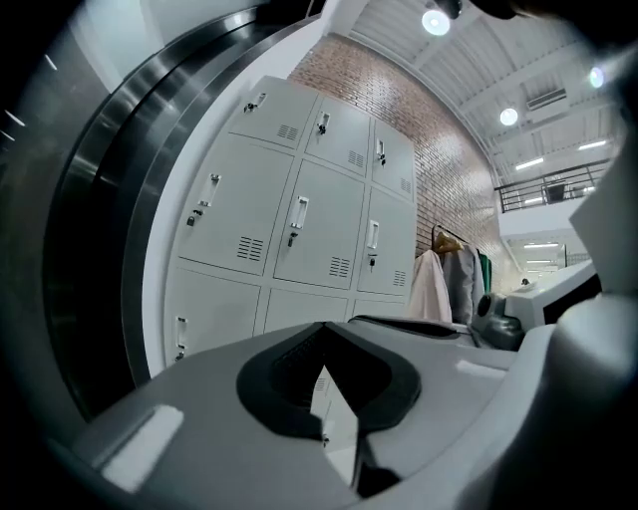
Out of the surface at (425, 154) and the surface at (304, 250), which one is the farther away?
The surface at (425, 154)
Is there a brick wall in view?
Yes
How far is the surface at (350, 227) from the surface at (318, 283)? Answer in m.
Approx. 0.222 m
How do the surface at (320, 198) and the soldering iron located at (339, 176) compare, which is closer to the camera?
Soldering iron not found
